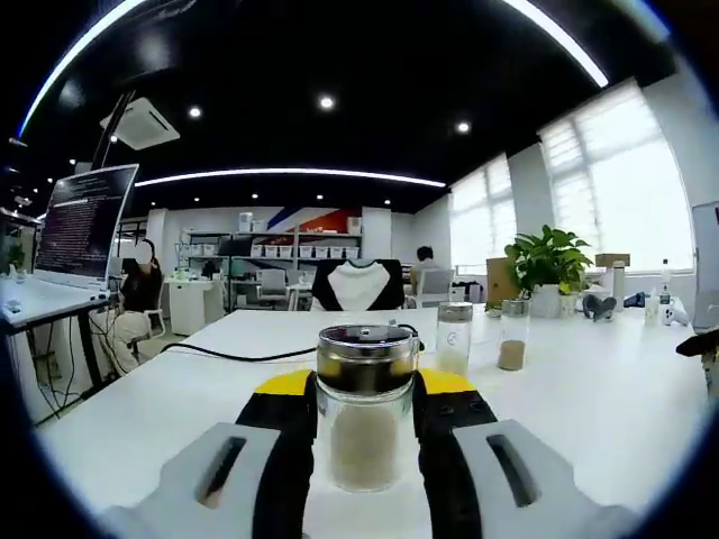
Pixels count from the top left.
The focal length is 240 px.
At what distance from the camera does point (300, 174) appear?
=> It's about 4.26 m away.
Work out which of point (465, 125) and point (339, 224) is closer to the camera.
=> Point (465, 125) is nearer the lens.
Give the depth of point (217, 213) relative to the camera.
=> Looks like 4.71 m.
